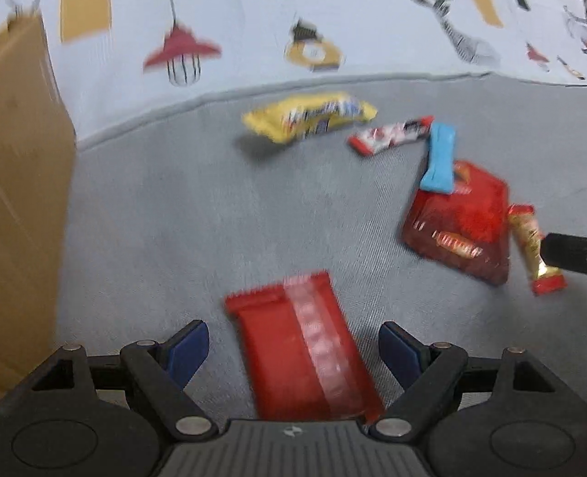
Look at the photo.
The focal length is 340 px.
Check if point 204,464 is closer to camera than point 439,302.
yep
Check if point 495,401 is closer to camera than the flat red snack pack near 304,346.
yep
Check if point 278,13 is closer to camera than point 332,208.
nope
Check if point 421,195 is closer to camera than point 525,382.
nope
